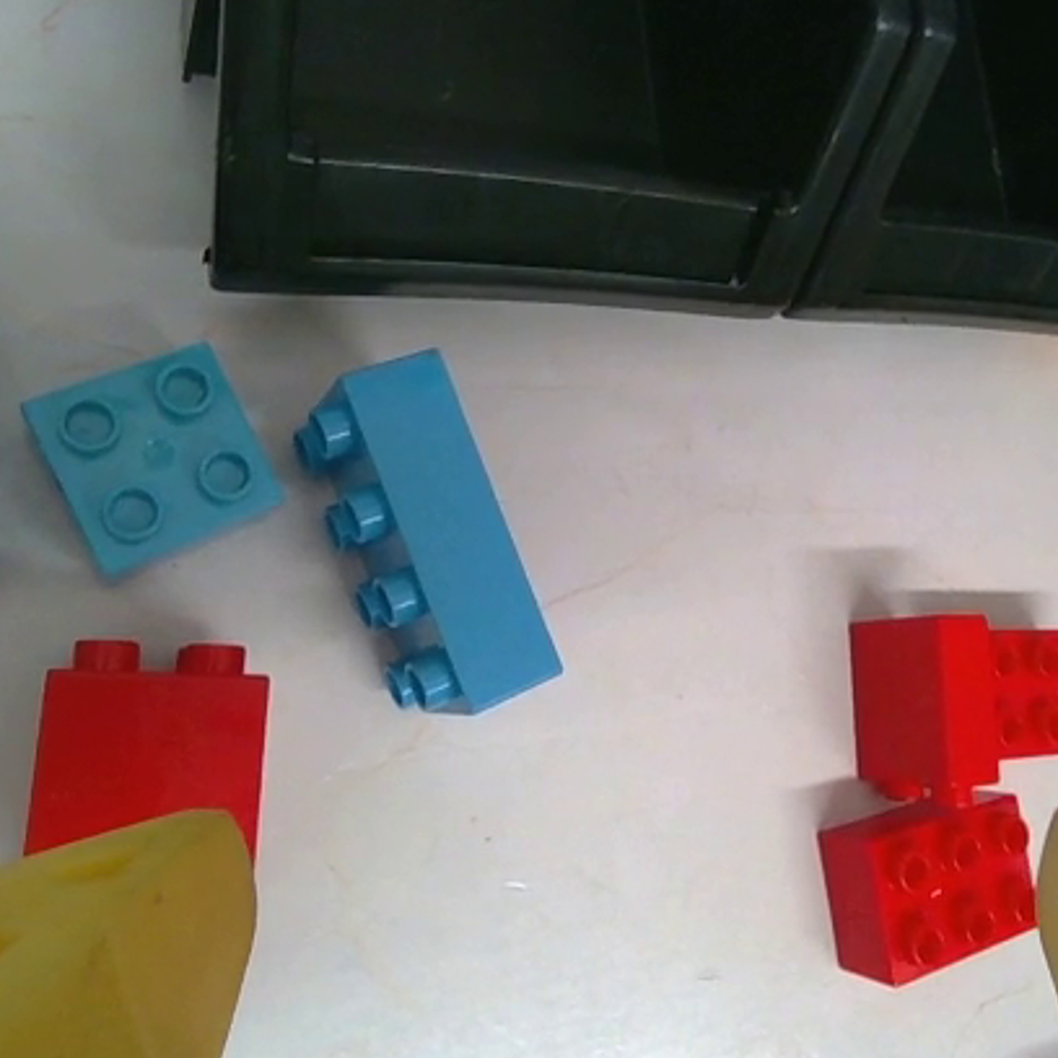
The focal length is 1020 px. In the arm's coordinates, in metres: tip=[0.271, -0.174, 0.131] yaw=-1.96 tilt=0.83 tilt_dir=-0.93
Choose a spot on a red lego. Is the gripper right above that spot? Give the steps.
Red lego: at (146, 745)
Going straight down, the gripper lands at: (341, 798)
Gap right in the picture ≈ -0.037 m
Gap up in the picture ≈ 0.011 m
Picture right, in the arm's axes = (cos(yaw), sin(yaw)) = (cos(-1.96), sin(-1.96)) = (-0.379, -0.925)
Picture up, in the arm's axes = (-sin(yaw), cos(yaw)) = (0.925, -0.379)
Move = gap right × picture right + gap up × picture up = -0.037 × (-0.379, -0.925) + 0.011 × (0.925, -0.379) = (0.024, 0.030) m
Target = tip + move = (0.271, -0.174) + (0.024, 0.030) = (0.295, -0.144) m
Distance to move = √(0.024² + 0.030²) = 0.038 m
Lined up (within 0.02 m)? 0.038 ≥ 0.02, so no
